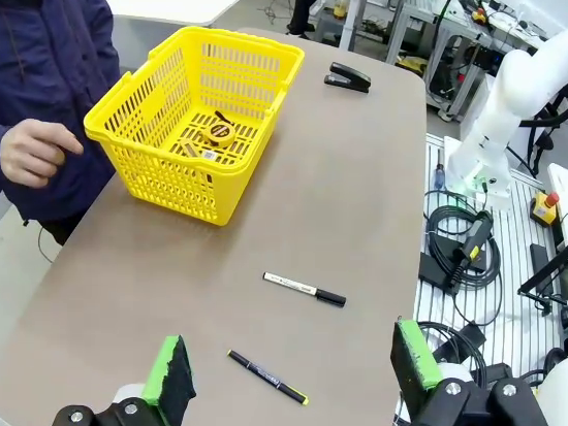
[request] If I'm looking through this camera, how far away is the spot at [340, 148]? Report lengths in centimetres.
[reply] 79.5
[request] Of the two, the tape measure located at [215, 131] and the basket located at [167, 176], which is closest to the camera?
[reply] basket
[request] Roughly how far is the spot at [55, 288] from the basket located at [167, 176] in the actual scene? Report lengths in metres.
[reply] 0.268
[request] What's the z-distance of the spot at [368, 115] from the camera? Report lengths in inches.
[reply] 34.8
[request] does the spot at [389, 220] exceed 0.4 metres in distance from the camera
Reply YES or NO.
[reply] YES
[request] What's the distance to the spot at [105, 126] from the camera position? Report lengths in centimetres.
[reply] 52.7
